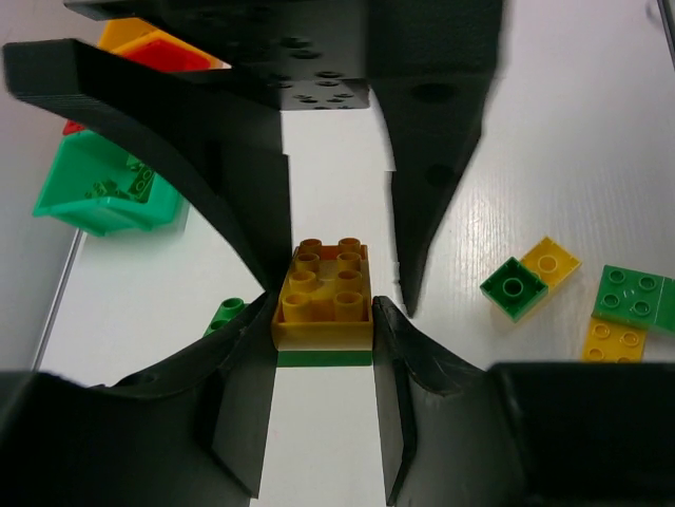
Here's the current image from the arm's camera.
the green brick at (629, 295) ↔ the yellow lego at (613, 342) distance - 32 millimeters
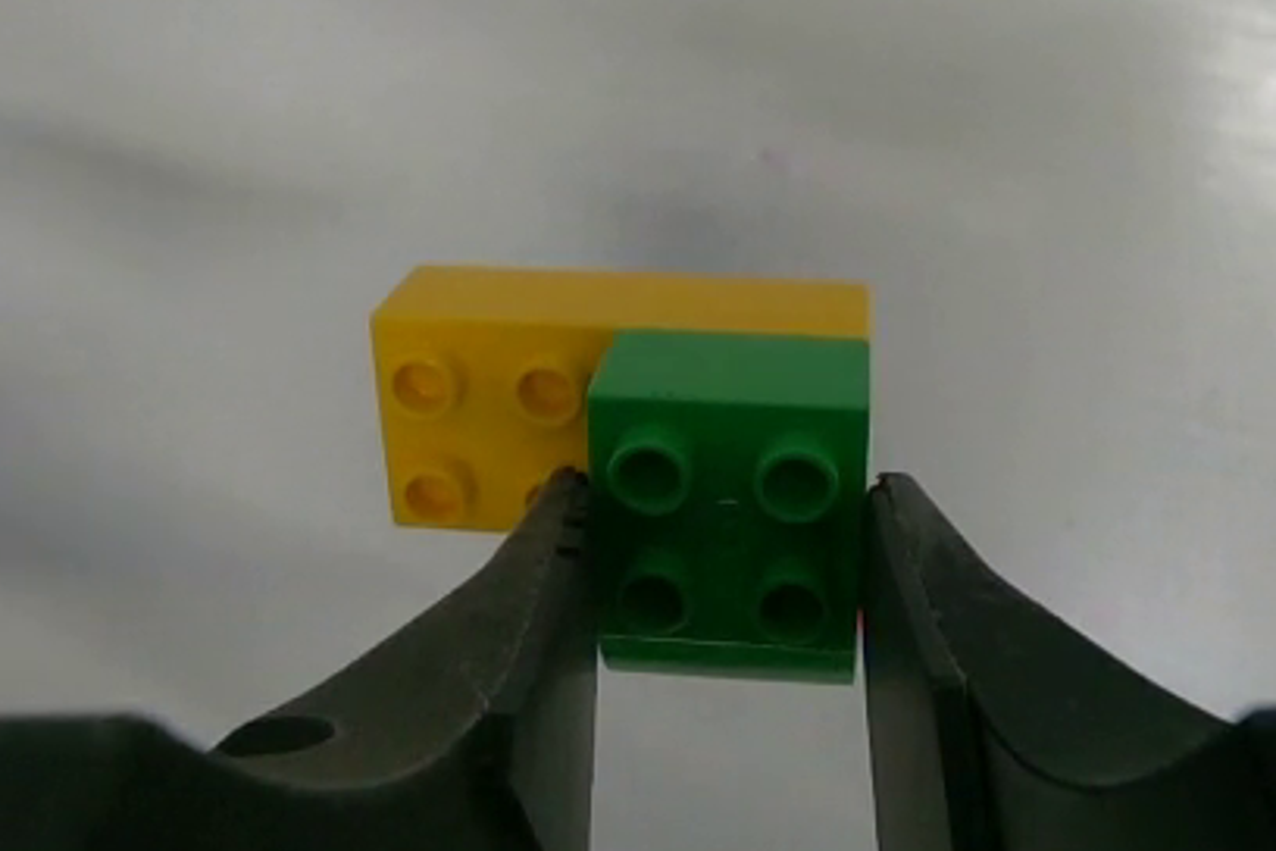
the green lego at (727, 436) ↔ the yellow lego at (492, 351) distance - 35 millimeters
